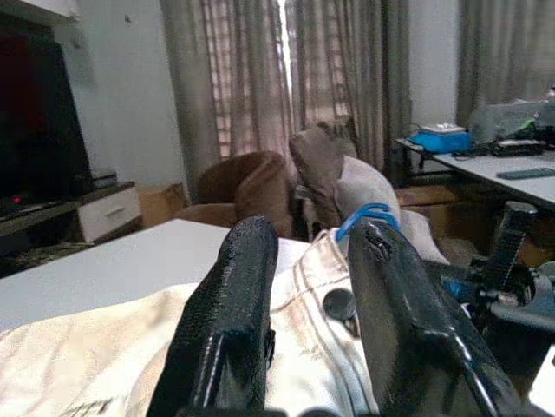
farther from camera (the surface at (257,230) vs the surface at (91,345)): The surface at (91,345).
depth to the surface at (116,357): 0.355 m.
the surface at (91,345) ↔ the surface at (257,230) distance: 0.380 m.
